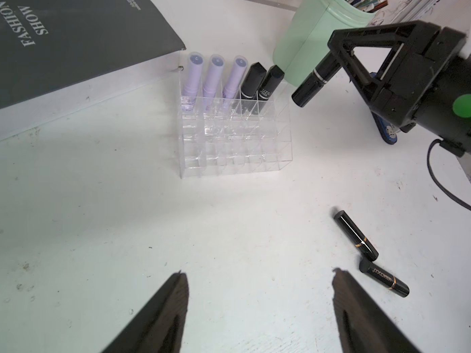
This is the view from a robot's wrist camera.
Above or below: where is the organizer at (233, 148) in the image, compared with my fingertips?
above
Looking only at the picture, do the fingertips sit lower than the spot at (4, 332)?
no
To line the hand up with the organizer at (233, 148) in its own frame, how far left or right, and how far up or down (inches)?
left 1.6 inches and down 2.1 inches
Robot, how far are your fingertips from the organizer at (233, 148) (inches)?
about 9.5 inches
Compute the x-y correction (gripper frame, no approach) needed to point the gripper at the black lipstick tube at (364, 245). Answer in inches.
right 6.0 inches and down 7.0 inches
